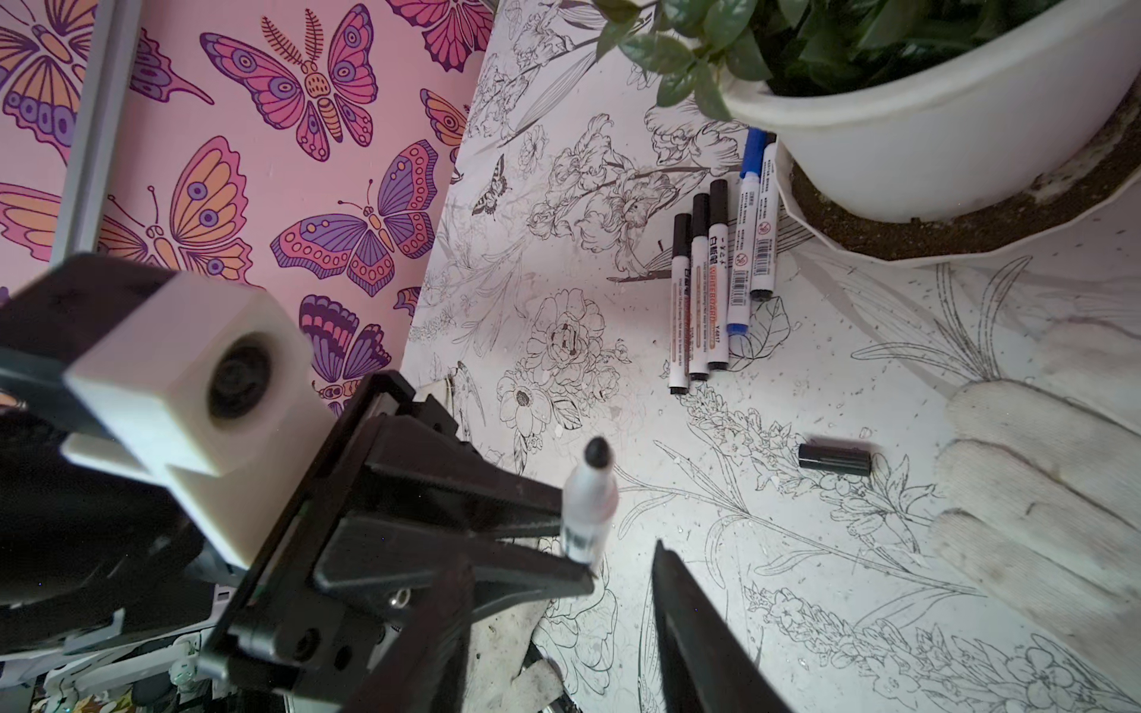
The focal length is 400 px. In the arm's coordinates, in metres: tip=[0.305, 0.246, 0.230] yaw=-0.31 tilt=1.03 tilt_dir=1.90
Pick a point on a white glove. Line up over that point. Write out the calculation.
White glove: pixel (1016, 479)
Where the gripper would land: (808, 513)
Offset right in the image: about 0.088 m
Offset up in the image: about 0.019 m
Image right, in the arm's axes = (cos(yaw), sin(yaw)) = (cos(-0.31), sin(-0.31)) = (0.952, -0.305)
Image up, in the arm's axes = (-sin(yaw), cos(yaw)) = (0.305, 0.952)
Move = offset right * image right + offset up * image up = 0.088 * (0.952, -0.305) + 0.019 * (0.305, 0.952) = (0.090, -0.009) m
New position = tip + move = (0.305, 0.246) + (0.090, -0.009) = (0.395, 0.237) m
Length of the move = sqrt(0.090^2 + (-0.009)^2) = 0.090 m
Lined up already (within 0.02 m)? 0.090 >= 0.02, so no
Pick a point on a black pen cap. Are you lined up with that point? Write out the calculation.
Black pen cap: pixel (683, 239)
Where the gripper would land: (808, 513)
Offset right in the image: about -0.053 m
Offset up in the image: about 0.191 m
Image right, in the arm's axes = (cos(yaw), sin(yaw)) = (cos(-0.31), sin(-0.31)) = (0.952, -0.305)
Image up, in the arm's axes = (-sin(yaw), cos(yaw)) = (0.305, 0.952)
Move = offset right * image right + offset up * image up = -0.053 * (0.952, -0.305) + 0.191 * (0.305, 0.952) = (0.008, 0.198) m
New position = tip + move = (0.305, 0.246) + (0.008, 0.198) = (0.313, 0.444) m
Length of the move = sqrt(0.008^2 + 0.198^2) = 0.198 m
Lined up (within 0.02 m)? 0.198 >= 0.02, so no
